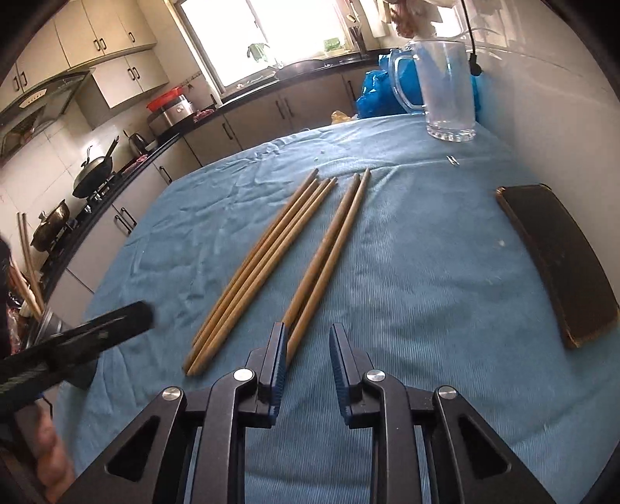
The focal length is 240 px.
- What's the range from the camera to the spot at (420, 373)?
- The distance between the lens and the spot at (420, 373) is 11.3 centimetres.
- Which sits further from the lens, the spot at (213, 248) or the spot at (260, 284)?
- Comparing the spot at (213, 248) and the spot at (260, 284), the more distant object is the spot at (213, 248).
- Guess how far the spot at (444, 128) is from the lens.
- The depth at the spot at (444, 128) is 25.2 centimetres.
- So how far away from us is the spot at (257, 387) in this picture?
- The distance from the camera to the spot at (257, 387) comes out to 7.2 centimetres.
- Depth reading at the spot at (197, 142)?
- In camera coordinates, the spot at (197, 142) has a depth of 132.2 centimetres.
- What's the depth to the spot at (285, 109)?
- The depth of the spot at (285, 109) is 113.1 centimetres.
